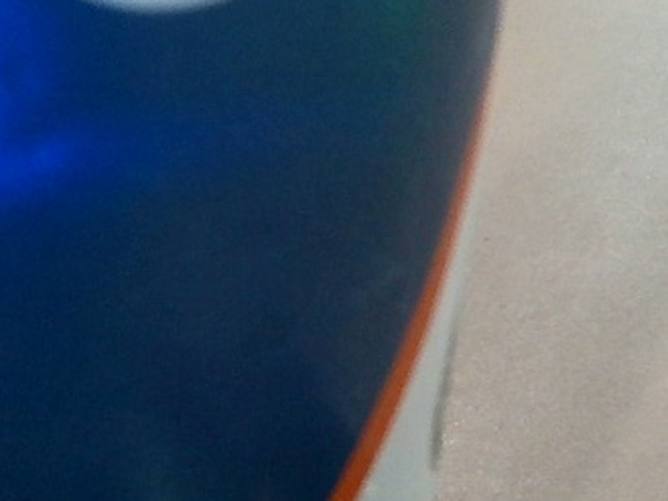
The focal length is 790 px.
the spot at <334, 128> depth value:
7 cm
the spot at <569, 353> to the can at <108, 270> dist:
21 cm
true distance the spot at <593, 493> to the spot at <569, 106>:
20 cm
